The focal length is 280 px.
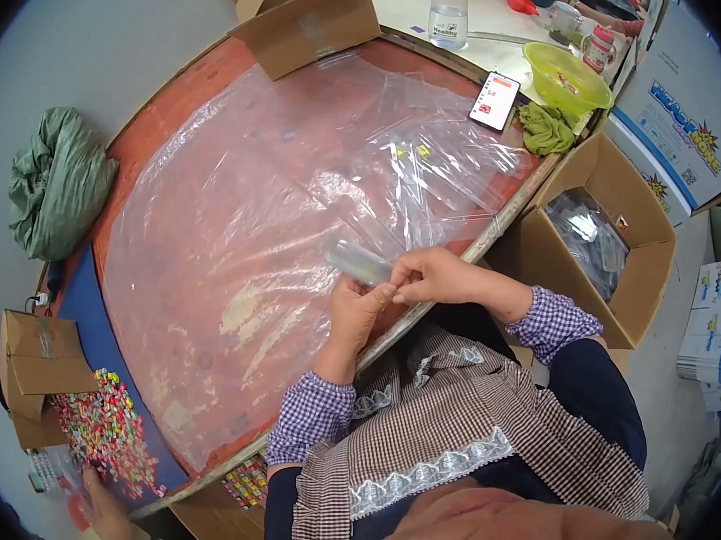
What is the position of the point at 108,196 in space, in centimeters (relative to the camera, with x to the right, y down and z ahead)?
(-81.6, -23.8, 59.1)

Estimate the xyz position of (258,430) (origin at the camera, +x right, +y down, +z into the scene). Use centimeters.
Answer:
(-17.5, 27.6, 39.5)

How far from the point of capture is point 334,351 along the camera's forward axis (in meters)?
0.338

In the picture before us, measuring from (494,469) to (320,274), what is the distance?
1.189ft

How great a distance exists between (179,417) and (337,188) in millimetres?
558

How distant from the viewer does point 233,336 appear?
1.449 ft

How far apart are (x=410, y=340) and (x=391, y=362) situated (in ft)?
0.210

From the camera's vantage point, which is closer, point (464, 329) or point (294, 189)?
point (294, 189)

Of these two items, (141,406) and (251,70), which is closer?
(141,406)

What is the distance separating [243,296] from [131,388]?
0.425m

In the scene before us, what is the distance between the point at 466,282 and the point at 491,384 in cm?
11.9

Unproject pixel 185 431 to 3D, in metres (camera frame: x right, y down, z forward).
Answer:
(-0.357, 0.334, 0.411)

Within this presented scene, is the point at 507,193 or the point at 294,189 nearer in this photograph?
the point at 507,193

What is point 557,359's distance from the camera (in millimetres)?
272

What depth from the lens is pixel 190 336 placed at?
0.453m

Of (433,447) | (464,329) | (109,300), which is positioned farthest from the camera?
(464,329)

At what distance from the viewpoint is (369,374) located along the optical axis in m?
0.486

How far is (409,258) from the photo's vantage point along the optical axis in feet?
1.069

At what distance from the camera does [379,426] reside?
11.53 inches

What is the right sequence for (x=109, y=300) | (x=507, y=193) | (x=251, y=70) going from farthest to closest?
(x=251, y=70) → (x=109, y=300) → (x=507, y=193)

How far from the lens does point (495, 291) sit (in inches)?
11.46

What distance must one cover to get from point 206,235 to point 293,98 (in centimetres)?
37.0

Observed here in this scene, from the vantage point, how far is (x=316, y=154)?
0.490 metres
